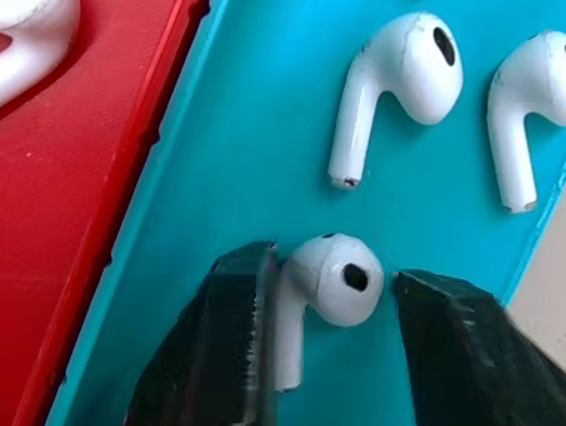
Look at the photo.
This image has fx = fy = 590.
### Length of the straight line joining the surface at (246, 256) and the earbuds @ (328, 284), in mm?
roughly 14 mm

### I want to know how far the earbuds @ (328, 284) is from the camera. Answer in mm.
roughly 93 mm

### Say the depth of the surface at (437, 77). Answer in mm.
roughly 99 mm

### In this photo, does the surface at (172, 71) lie less than 200 mm from the point the shot was taken from? Reply YES or NO.
YES

### please estimate depth for the surface at (246, 256)
Answer in mm.
roughly 91 mm

### How far back from the lens is the surface at (97, 388), in mm?
roughly 91 mm

### Looking at this photo, what's the depth of the surface at (36, 164), in mm?
roughly 96 mm

